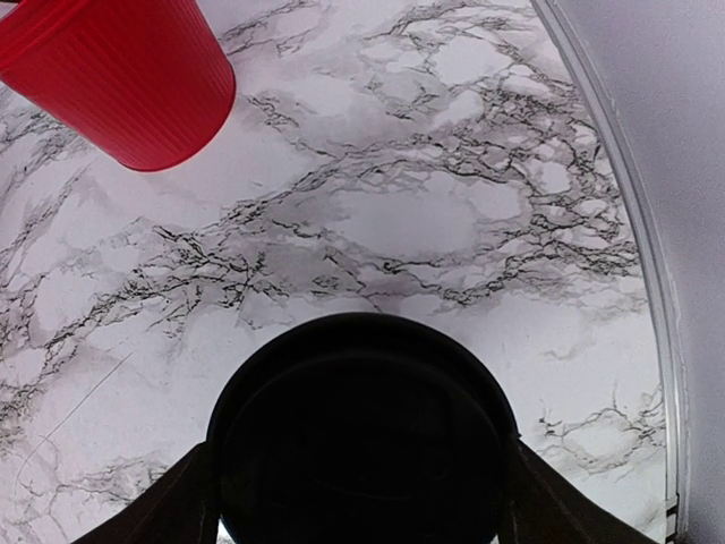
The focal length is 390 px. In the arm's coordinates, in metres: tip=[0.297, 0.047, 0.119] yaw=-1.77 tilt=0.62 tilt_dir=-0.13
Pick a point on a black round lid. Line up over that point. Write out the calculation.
Black round lid: pixel (360, 430)
Spot straight below the gripper: (357, 467)
Gap right in the image ≈ 0.000 m
Gap up in the image ≈ 0.013 m
Image right, in the arm's axes = (cos(yaw), sin(yaw)) = (cos(-1.77), sin(-1.77)) = (-0.198, -0.980)
Image up, in the arm's axes = (-sin(yaw), cos(yaw)) = (0.980, -0.198)
Move = gap right * image right + gap up * image up = 0.000 * (-0.198, -0.980) + 0.013 * (0.980, -0.198) = (0.013, -0.003) m
Target = tip + move = (0.297, 0.047) + (0.013, -0.003) = (0.310, 0.044) m
Length of the move = sqrt(0.013^2 + (-0.003)^2) = 0.013 m
Lined up before the move (within 0.02 m)? 0.013 < 0.02, so yes
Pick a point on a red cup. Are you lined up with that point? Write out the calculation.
Red cup: pixel (134, 73)
Spot straight below the gripper: (357, 467)
Gap right in the image ≈ -0.104 m
Gap up in the image ≈ 0.151 m
Image right, in the arm's axes = (cos(yaw), sin(yaw)) = (cos(-1.77), sin(-1.77)) = (-0.198, -0.980)
Image up, in the arm's axes = (-sin(yaw), cos(yaw)) = (0.980, -0.198)
Move = gap right * image right + gap up * image up = -0.104 * (-0.198, -0.980) + 0.151 * (0.980, -0.198) = (0.169, 0.072) m
Target = tip + move = (0.297, 0.047) + (0.169, 0.072) = (0.466, 0.119) m
Length of the move = sqrt(0.169^2 + 0.072^2) = 0.184 m
Lined up (within 0.02 m)? 0.184 >= 0.02, so no
